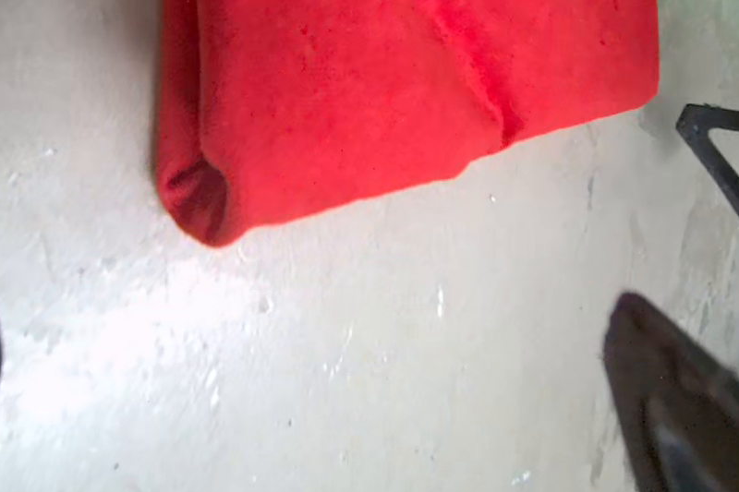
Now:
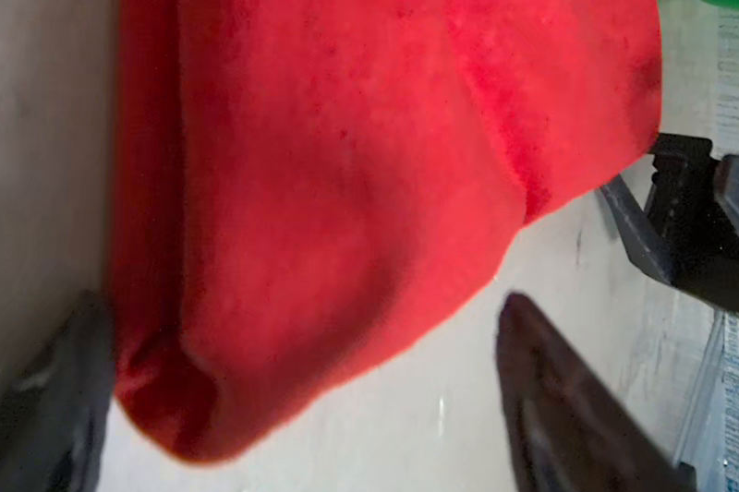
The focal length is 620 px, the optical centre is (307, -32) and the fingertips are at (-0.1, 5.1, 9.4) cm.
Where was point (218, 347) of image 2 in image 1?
[225, 167]
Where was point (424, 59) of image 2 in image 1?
out of view
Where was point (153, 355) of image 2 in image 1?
[191, 177]
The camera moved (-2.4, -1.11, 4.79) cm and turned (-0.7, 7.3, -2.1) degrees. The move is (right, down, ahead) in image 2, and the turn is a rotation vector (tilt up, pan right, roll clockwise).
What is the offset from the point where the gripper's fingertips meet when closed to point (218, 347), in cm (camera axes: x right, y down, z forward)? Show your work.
Match in image 1: (225, 167)
Lens distortion: small
Without the rotation = (225, 167) rotated by (0.7, -7.3, 2.1) degrees = (136, 159)
Parallax in y = 159 - 347 = -188 px
Pixels from centre = 159 - (-32) = 191 px
Depth = (focal length * move down - pixels from centre * move ahead) / parallax = (620 * (-1.11) - 191 * 4.79) / (-188) = (-688.2 - 914.89) / (-188) = -1603.09 / (-188) = 8.5 cm
Right of the camera: about -1.2 cm
Down from the camera: about 4.9 cm
Offset = (right, down, depth) - fingertips = (-1.2, 4.9, 8.5) - (-0.1, 5.1, 9.4) = (-1.1, -0.2, -0.9) cm
Between the fingers? yes
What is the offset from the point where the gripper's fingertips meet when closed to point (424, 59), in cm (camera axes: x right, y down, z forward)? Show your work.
Match in image 1: out of view, so can't triangulate
Depth: about 11.1 cm
Right of the camera = (x - centre x) * depth / focal length = (424 - 307) * 11.1 / 620 = 2.1 cm
Down from the camera = (y - centre y) * depth / focal length = (59 - (-32)) * 11.1 / 620 = 1.6 cm
Offset = (right, down, depth) - fingertips = (2.1, 1.6, 11.1) - (-0.1, 5.1, 9.4) = (2.2, -3.5, 1.7) cm
Between the fingers? no
